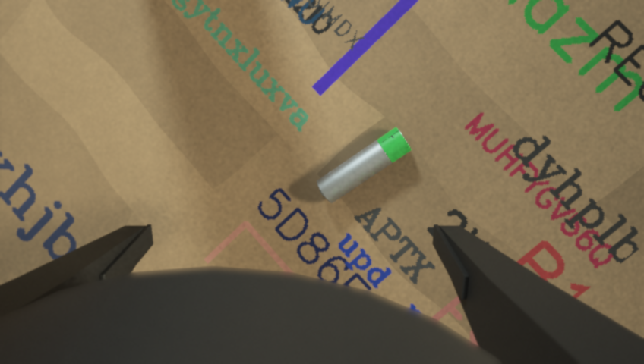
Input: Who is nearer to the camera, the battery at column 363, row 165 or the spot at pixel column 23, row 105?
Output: The battery at column 363, row 165.
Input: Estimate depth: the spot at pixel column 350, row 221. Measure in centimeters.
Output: Roughly 25.2 centimeters.
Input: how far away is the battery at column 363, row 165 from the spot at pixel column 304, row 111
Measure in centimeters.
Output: That's roughly 4.6 centimeters.
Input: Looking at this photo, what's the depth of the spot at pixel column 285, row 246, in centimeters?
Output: Roughly 25.9 centimeters from the viewpoint.
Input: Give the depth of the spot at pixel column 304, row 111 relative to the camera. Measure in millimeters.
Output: Close to 253 millimeters.
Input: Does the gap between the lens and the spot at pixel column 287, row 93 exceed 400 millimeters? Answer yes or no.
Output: No
